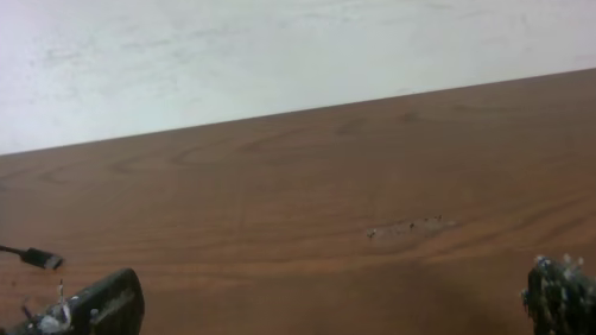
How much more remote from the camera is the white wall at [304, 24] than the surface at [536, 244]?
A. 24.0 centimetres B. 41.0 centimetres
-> A
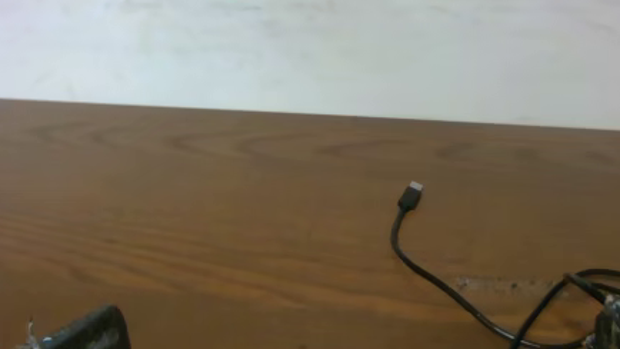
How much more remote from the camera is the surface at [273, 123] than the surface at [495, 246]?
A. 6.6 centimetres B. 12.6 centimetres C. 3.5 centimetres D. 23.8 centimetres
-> D
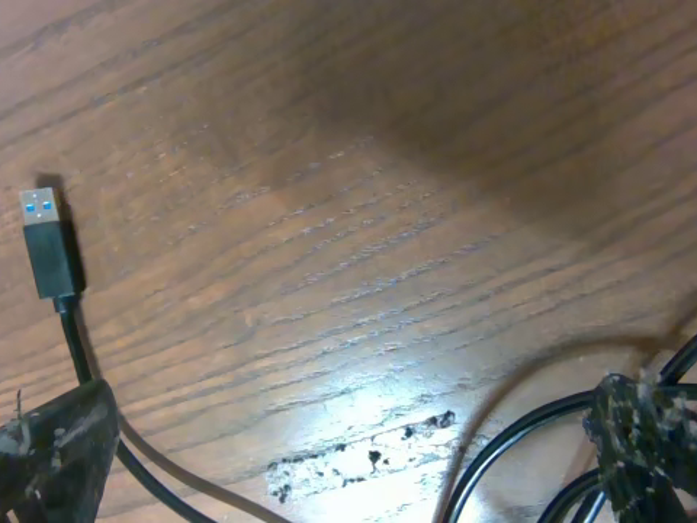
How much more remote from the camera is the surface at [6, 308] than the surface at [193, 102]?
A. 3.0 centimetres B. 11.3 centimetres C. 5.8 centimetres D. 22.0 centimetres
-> A
